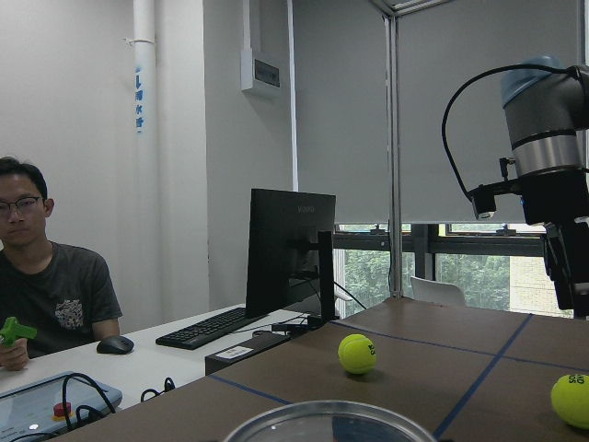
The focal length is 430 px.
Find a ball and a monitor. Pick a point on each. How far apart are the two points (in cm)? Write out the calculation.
Ball: at (356, 352), depth ≈ 73.5 cm
Monitor: at (291, 223), depth ≈ 118.3 cm
Offset in the image plane ≈ 25.0 cm
Depth offset = 118.3 - 73.5 = 44.8 cm
Distance = √(offset in the image plane² + depth offset²) = √(25.0² + 44.8²) = 51.3 cm
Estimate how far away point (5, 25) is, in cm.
210.1
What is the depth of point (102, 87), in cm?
246.4
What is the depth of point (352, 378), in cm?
73.2
